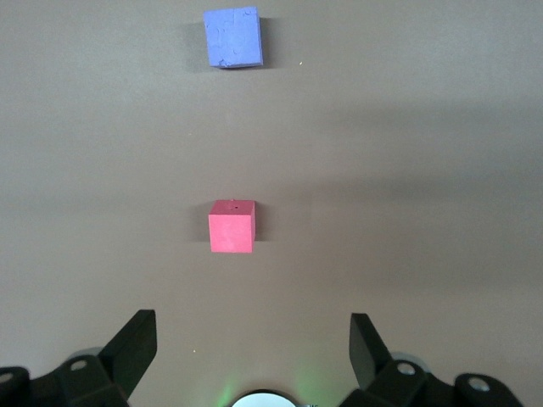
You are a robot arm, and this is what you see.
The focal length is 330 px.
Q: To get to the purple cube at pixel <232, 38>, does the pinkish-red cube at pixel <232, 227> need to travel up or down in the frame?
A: up
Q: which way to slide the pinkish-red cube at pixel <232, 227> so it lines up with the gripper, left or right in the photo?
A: right
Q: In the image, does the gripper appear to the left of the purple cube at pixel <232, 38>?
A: no
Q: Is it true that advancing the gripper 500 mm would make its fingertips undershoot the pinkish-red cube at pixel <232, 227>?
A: no
